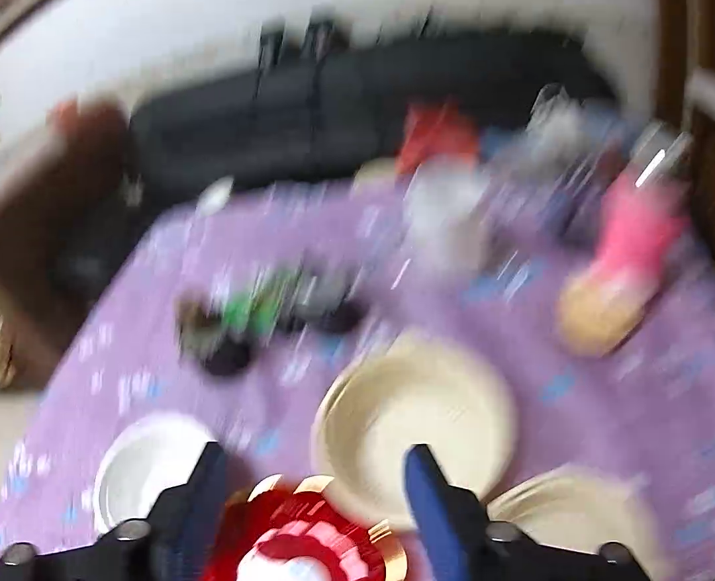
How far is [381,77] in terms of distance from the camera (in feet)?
3.980

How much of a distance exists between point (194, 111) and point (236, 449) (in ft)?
4.463

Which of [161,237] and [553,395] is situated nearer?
[553,395]

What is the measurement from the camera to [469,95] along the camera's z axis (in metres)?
1.198

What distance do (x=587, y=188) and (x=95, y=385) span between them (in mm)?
660

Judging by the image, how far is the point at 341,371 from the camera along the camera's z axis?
39.5 cm

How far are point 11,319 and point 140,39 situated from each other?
124.4 centimetres

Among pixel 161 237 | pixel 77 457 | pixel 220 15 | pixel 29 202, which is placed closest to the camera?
pixel 77 457

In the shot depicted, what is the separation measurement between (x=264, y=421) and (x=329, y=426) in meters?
0.092

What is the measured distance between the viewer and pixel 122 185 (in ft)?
4.855

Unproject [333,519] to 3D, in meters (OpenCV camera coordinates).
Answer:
(-0.015, 0.170, 0.269)

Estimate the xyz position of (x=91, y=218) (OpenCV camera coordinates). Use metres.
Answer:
(-1.012, -0.314, 1.318)

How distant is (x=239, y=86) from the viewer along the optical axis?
1.286 m

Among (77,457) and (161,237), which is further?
(161,237)

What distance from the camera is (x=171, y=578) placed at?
6.0cm

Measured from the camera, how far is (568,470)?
0.284 m

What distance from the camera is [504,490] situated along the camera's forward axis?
285mm

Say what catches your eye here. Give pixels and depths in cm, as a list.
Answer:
- white plate [142,471]: 31.8 cm
- gold-rimmed small red plate [301,577]: 25.5 cm
- cream bowls [414,418]: 34.0 cm
